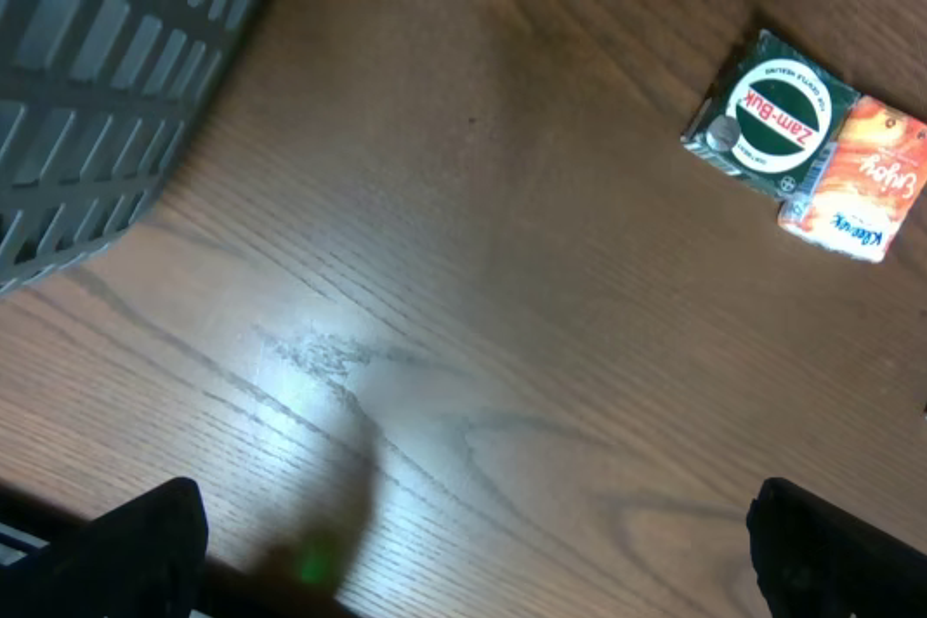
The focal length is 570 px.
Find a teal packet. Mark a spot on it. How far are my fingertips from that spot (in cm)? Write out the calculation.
Where the fingertips would meet: at (467, 513), depth ≈ 9.5 cm
Teal packet: at (768, 120), depth ≈ 28.8 cm
Ahead = object depth - fingertip depth = 28.8 - 9.5 = 19.3 cm
Right of the fingertips ≈ 15.3 cm
Down from the fingertips ≈ -13.3 cm
Straight-line distance = sqrt(ahead^2 + right^2 + down^2) = sqrt(19.3^2 + 15.3^2 + (-13.3)^2) = 28.0 cm
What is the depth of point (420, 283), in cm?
32.6
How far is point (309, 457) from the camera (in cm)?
34.8
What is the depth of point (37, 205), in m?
0.188
